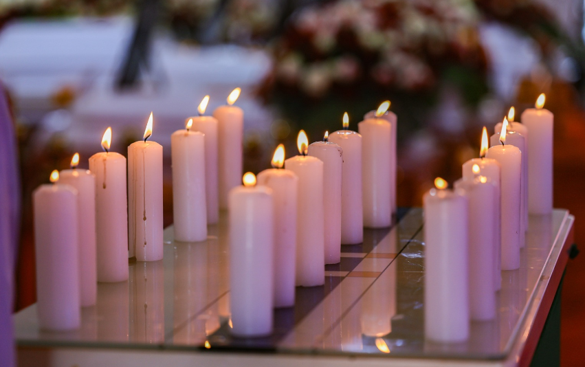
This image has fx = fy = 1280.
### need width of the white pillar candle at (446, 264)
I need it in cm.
~5.3 centimetres

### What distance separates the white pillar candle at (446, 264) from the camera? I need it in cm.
~166.3 centimetres

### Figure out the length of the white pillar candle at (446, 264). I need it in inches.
~8.3 inches

